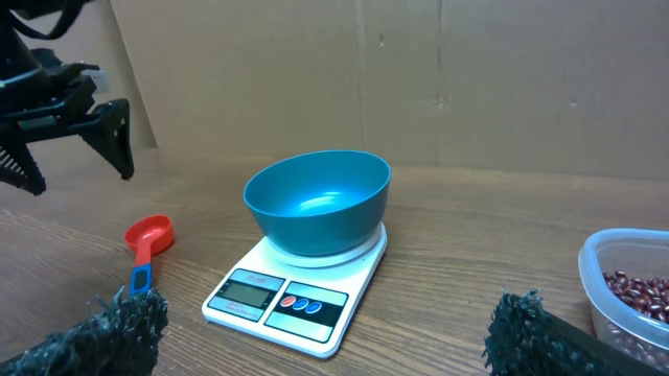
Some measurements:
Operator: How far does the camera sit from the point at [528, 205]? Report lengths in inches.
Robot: It's 18.5 in away.
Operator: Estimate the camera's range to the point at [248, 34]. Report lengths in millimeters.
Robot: 702 mm or so.
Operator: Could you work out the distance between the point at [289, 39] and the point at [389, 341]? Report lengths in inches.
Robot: Looks like 22.7 in.
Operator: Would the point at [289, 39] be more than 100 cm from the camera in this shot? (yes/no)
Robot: no
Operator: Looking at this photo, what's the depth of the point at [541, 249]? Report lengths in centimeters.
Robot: I'd estimate 38.4 cm.
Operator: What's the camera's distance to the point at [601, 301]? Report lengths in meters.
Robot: 0.226 m.
